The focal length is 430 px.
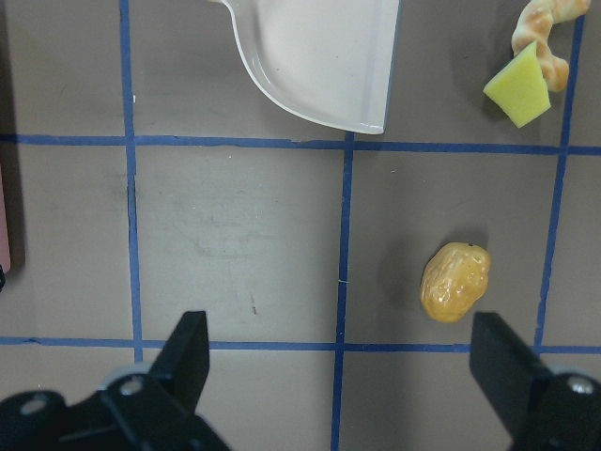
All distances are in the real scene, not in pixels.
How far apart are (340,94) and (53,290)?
15.16 inches

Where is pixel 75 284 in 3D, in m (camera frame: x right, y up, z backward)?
(-0.256, -0.067, -0.485)

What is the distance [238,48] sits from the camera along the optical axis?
1.533 feet

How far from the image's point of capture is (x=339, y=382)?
508 mm

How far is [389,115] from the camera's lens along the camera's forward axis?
48.0 centimetres

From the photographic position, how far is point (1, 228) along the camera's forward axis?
467 mm

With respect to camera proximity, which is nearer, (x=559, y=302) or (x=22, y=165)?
(x=22, y=165)

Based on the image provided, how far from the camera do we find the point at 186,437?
0.083 m

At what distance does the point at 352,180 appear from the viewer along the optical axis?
0.485 meters

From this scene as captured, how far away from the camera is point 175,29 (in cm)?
46.3

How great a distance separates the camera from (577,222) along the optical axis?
0.500m

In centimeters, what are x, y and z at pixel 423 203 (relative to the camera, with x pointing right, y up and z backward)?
(13.5, 2.3, -49.1)

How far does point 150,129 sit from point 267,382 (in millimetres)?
315

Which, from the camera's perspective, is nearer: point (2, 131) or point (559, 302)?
point (2, 131)

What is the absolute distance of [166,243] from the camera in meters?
0.485

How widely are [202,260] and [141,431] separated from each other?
412mm

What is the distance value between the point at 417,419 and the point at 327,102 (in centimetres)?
38.2

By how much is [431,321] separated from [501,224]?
0.138 metres

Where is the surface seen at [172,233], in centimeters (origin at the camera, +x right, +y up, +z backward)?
(-14.8, -1.0, -48.4)
